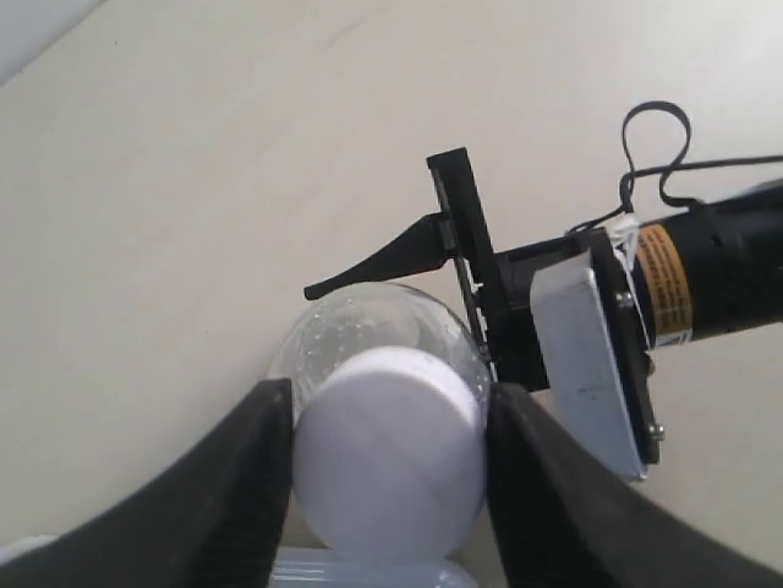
Next: overall length of the label seen at [656, 254]. Answer in a sentence.
The longest measurement of the label seen at [656, 254] is around 2.0 inches.

Find the distance between the label seen at [656, 254] and the camera. Answer in a sentence.
By my estimate, the label seen at [656, 254] is 9.7 inches from the camera.

How wide does the label seen at [656, 254] measure? Answer in a sentence.
The span of the label seen at [656, 254] from edge to edge is 0.6 inches.

